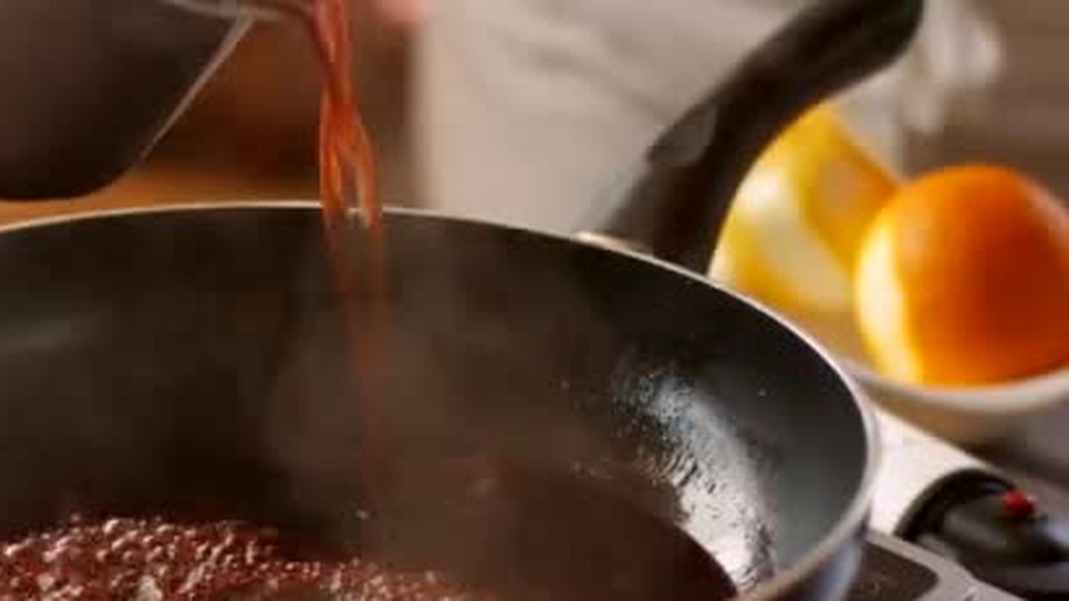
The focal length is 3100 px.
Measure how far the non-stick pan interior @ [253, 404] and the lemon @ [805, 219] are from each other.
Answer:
22.1 cm
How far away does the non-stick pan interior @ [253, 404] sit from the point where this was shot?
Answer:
83.4 cm
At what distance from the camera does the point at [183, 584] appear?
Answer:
75.3 cm
